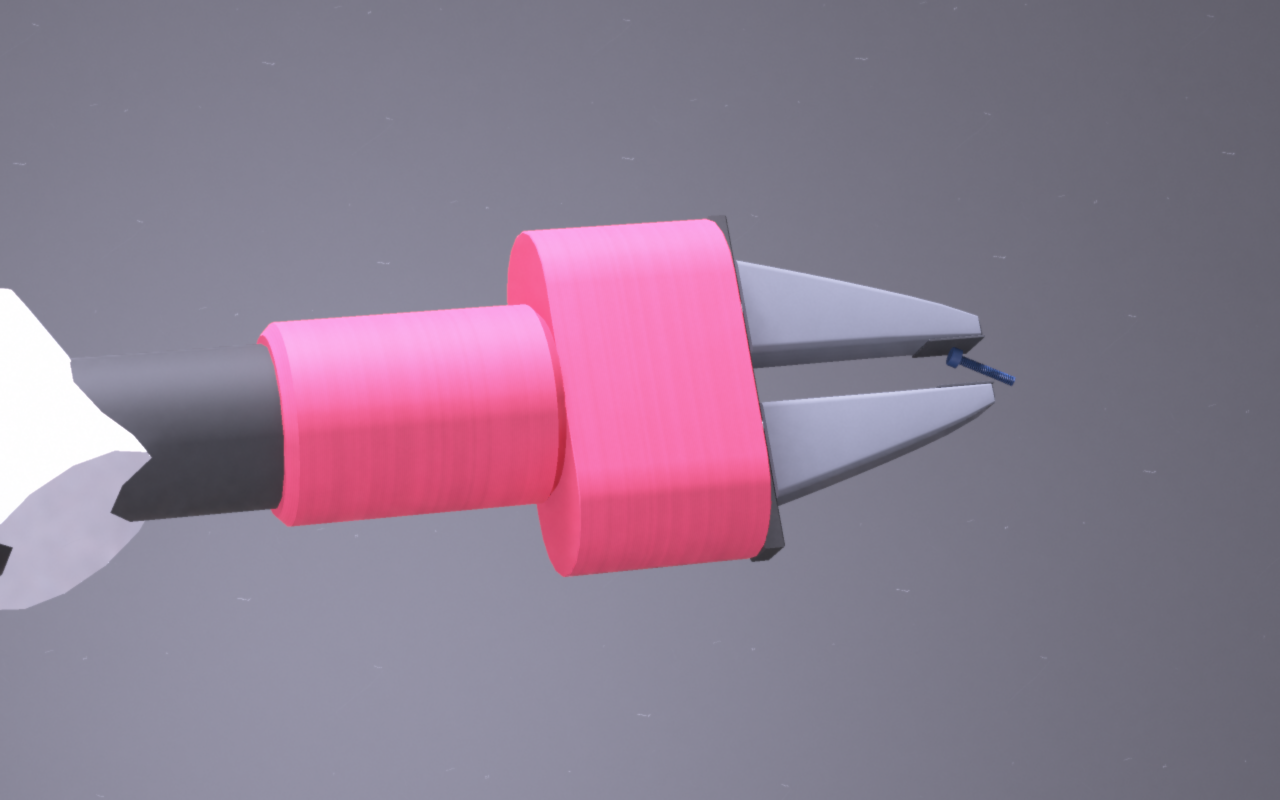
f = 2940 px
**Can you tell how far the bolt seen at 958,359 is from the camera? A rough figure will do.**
About 0.8 m

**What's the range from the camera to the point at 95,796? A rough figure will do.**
About 1.7 m

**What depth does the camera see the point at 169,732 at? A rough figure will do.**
About 1.7 m

